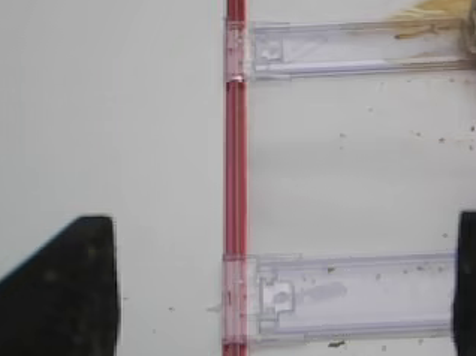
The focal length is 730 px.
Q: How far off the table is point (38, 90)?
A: 0.000 m
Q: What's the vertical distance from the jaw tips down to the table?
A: 0.210 m
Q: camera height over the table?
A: 0.327 m
